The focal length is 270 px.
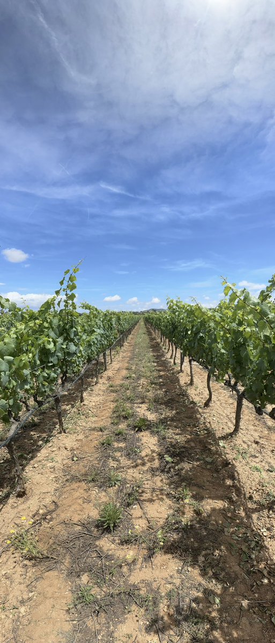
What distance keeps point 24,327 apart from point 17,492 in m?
3.25

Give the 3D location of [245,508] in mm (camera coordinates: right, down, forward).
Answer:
(1877, 3238, 4734)

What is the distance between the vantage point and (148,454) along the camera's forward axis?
6.38 metres

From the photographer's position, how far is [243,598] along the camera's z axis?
3.34m

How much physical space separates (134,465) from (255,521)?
8.23 ft

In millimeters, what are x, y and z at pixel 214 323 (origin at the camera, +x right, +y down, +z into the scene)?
(1922, 47, 6801)

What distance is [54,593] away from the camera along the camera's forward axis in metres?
3.39

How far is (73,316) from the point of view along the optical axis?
7605 mm

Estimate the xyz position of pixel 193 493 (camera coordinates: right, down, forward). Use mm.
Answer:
(1033, 3194, 5062)

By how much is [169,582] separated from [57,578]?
1.45 m

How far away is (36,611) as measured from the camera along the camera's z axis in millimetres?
3209

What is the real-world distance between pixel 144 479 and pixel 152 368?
9349 mm

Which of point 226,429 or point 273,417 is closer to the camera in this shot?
point 273,417

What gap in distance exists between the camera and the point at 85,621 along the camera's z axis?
3.09 metres

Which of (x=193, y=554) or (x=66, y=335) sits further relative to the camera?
(x=66, y=335)

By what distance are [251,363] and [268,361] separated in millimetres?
1119

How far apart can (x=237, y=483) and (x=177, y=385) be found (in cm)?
611

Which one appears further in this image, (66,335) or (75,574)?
(66,335)

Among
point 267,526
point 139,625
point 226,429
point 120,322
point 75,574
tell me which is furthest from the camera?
point 120,322

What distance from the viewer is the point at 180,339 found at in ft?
39.3

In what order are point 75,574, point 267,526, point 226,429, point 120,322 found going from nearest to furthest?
1. point 75,574
2. point 267,526
3. point 226,429
4. point 120,322

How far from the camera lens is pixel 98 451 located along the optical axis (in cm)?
653

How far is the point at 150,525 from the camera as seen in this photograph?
14.4 ft
